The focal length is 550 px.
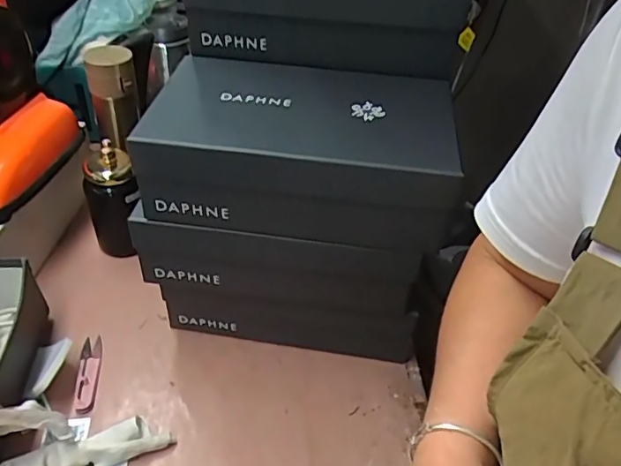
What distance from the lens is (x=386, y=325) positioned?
630 mm

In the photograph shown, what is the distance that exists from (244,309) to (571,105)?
0.438 m

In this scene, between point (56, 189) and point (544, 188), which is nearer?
point (544, 188)

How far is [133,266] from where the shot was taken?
776 millimetres

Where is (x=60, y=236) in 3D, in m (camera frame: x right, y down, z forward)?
(-0.363, 0.006, 0.802)

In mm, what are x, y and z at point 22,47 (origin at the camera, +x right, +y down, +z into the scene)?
(-358, -231, 687)

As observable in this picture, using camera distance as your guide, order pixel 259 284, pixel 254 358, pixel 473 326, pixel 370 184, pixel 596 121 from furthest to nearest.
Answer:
pixel 254 358 > pixel 259 284 > pixel 370 184 > pixel 473 326 > pixel 596 121

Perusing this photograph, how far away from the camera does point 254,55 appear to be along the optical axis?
0.620 metres

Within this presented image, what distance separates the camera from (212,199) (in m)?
0.520

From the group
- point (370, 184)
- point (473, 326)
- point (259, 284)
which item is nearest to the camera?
point (473, 326)

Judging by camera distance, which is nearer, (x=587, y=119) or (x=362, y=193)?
(x=587, y=119)

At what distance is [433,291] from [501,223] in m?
0.238

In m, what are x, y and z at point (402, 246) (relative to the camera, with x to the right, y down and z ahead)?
(0.088, 0.013, 0.527)

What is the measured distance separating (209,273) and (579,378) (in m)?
0.425

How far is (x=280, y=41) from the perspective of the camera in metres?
0.585

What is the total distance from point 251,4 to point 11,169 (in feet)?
1.129

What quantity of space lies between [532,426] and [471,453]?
0.175 feet

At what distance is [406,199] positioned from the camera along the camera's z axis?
49.2 cm

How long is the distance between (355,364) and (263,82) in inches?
13.62

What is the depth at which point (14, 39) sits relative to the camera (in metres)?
0.650

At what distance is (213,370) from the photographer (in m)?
0.661

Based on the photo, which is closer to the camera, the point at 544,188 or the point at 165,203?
the point at 544,188

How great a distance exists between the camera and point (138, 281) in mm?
750
